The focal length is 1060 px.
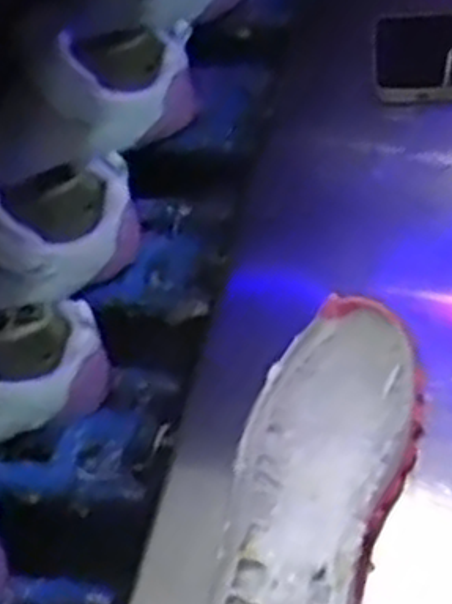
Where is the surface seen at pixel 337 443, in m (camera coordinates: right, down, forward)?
(0.061, 0.077, 0.571)

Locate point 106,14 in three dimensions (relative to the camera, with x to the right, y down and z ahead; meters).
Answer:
(-0.087, -0.210, 0.803)

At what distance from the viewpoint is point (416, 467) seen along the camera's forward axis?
56.1 centimetres

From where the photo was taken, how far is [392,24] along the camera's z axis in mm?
783

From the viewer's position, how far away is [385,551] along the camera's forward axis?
1.772 ft

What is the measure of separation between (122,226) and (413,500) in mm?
281

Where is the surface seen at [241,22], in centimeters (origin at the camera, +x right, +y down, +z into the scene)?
(1.5, -23.5, 91.0)

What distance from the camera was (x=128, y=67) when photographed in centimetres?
74.9

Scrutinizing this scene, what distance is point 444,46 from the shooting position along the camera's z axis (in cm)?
77.9

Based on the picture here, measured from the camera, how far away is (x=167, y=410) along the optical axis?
676 mm

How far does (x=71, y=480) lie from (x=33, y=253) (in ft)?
0.48

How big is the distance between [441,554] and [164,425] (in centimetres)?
20.3

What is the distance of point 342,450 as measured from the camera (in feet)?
1.86

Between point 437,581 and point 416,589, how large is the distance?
1.1 centimetres

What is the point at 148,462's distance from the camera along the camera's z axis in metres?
0.65

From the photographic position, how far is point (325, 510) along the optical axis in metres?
0.54
